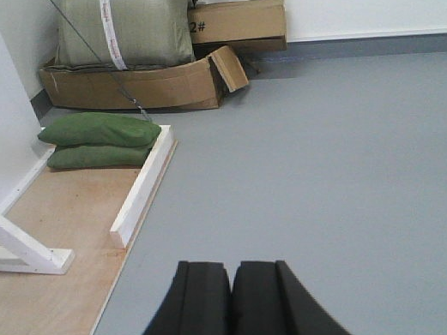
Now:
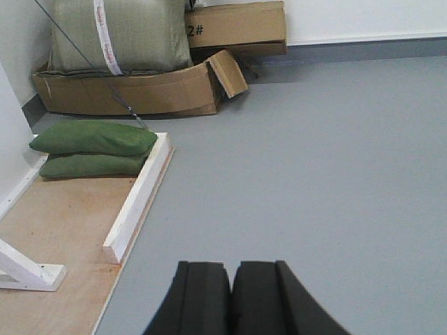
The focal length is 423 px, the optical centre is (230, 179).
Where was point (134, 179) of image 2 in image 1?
[138, 169]
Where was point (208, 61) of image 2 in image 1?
[210, 56]
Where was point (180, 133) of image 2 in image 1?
[183, 126]
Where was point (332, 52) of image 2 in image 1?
[331, 48]
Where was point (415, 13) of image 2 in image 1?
[413, 10]
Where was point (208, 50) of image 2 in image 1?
[210, 46]
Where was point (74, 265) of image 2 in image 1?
[81, 250]
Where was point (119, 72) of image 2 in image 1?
[124, 67]
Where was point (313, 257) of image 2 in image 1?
[311, 242]
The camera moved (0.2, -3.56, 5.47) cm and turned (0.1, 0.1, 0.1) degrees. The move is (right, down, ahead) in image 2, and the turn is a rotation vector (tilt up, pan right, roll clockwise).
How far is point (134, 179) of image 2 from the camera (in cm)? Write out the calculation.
Same point in image 1: (138, 169)
Lens distortion: small
Corrected for the turn = (138, 169) rotated by (-0.1, -0.1, -0.1) degrees = (137, 170)
Disparity in y = 170 − 179 = -9 px, too small to triangulate
Depth ≈ 167.5 cm
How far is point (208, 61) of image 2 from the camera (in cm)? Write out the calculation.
Same point in image 1: (210, 56)
Lens distortion: small
Corrected for the turn = (210, 56) rotated by (-0.1, -0.1, -0.1) degrees = (209, 57)
Disparity in y = 57 − 61 = -4 px, too small to triangulate
Depth ≈ 194.2 cm
